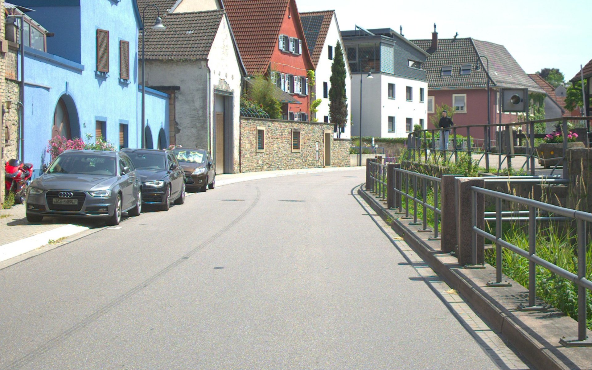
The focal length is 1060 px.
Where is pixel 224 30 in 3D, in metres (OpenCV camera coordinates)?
(-3.37, -7.29, 51.50)

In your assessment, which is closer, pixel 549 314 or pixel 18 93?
pixel 549 314

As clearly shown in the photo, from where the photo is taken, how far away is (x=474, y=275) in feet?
41.7

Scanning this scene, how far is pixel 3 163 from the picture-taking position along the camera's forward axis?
79.5ft

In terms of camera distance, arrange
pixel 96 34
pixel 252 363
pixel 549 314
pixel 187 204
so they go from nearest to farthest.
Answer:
pixel 252 363 < pixel 549 314 < pixel 187 204 < pixel 96 34

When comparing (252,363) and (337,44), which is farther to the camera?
(337,44)

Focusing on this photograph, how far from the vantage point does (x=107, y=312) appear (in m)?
10.4

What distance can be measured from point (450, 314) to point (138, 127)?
31.5 m

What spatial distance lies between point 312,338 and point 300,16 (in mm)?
62196

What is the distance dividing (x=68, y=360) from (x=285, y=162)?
53124 mm

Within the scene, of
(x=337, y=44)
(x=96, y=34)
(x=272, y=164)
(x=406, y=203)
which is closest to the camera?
(x=406, y=203)

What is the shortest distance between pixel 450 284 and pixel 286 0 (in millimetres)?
57825

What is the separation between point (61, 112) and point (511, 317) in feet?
74.8

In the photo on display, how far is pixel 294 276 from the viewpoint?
13643 mm

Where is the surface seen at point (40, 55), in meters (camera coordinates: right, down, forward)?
(-6.81, -3.34, 28.36)

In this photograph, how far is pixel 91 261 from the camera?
580 inches

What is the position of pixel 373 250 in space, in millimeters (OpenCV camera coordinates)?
(1288, 1112, 17108)

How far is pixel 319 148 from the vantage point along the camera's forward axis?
66205 mm

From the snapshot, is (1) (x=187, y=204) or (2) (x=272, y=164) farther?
(2) (x=272, y=164)

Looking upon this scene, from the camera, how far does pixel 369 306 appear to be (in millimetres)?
11044

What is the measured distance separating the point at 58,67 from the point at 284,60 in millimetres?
38014

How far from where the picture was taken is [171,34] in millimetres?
51919

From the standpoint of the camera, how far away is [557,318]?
950cm
